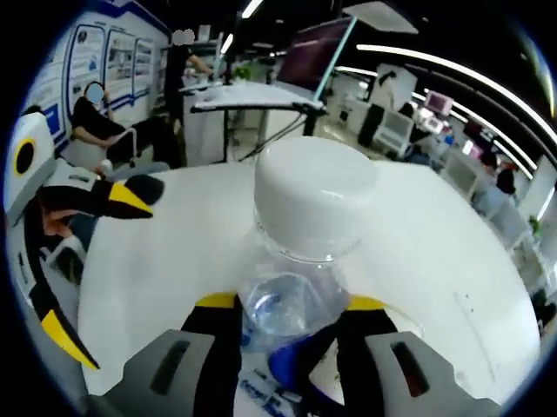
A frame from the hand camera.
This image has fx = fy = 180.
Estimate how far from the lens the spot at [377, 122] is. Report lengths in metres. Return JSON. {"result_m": 2.489}
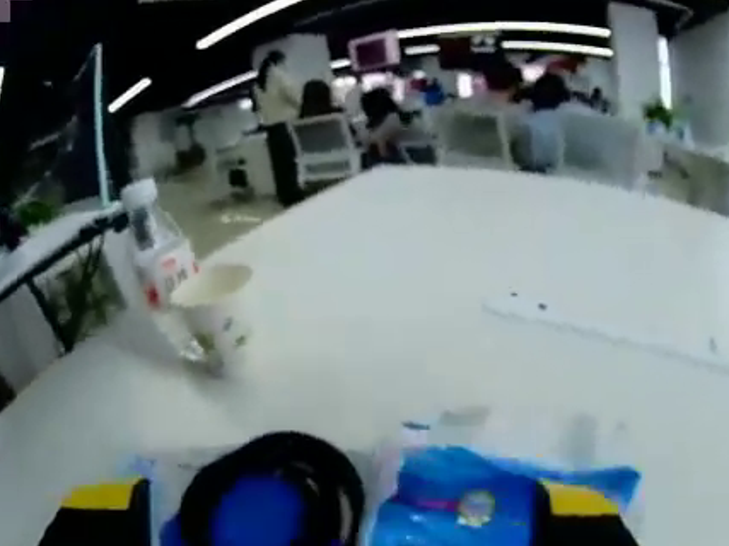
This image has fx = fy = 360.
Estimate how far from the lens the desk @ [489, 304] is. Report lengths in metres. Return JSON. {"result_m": 0.342}
